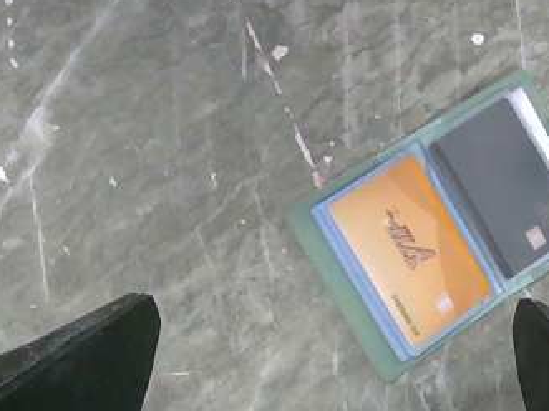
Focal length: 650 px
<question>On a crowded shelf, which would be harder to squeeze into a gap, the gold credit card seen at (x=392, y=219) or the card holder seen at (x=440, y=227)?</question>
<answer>The card holder.</answer>
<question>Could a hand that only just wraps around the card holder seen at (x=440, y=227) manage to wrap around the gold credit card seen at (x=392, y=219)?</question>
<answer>Yes.</answer>
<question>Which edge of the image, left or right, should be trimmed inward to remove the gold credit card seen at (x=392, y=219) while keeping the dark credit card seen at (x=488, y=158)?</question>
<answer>Left.</answer>
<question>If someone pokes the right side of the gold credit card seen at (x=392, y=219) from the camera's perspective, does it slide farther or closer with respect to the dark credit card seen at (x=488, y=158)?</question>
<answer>Farther.</answer>
